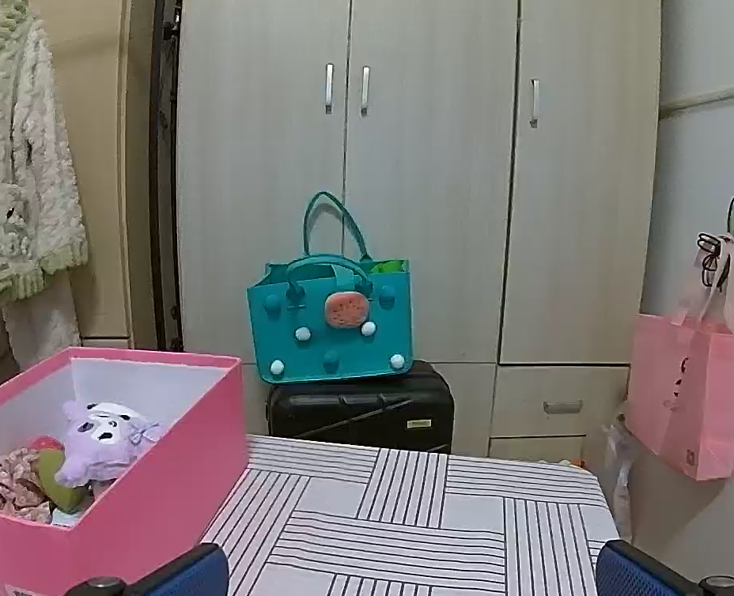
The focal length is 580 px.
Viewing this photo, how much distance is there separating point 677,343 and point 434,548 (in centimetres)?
79.3

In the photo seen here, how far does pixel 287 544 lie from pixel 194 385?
0.186 m

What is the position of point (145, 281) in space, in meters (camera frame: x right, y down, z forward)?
(-0.551, -0.057, 1.404)

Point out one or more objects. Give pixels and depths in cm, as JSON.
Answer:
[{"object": "plush", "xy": [100, 440], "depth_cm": 41.9}, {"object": "box", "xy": [103, 500], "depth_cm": 29.5}]

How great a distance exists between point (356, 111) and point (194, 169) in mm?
349

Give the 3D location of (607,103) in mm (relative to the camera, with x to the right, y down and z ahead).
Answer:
(521, -457, 1199)

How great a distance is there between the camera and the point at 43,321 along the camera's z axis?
4.085 feet

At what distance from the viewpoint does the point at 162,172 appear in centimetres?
125.9

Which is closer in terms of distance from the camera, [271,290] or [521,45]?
[271,290]

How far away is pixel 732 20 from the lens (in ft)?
2.998

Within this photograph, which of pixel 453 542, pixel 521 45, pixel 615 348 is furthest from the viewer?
pixel 615 348

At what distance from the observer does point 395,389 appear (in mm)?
1104

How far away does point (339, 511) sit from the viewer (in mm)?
479

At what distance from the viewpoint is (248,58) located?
3.753 feet

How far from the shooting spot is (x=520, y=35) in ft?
3.801

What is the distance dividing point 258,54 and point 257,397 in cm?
74.2

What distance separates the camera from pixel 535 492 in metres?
0.516
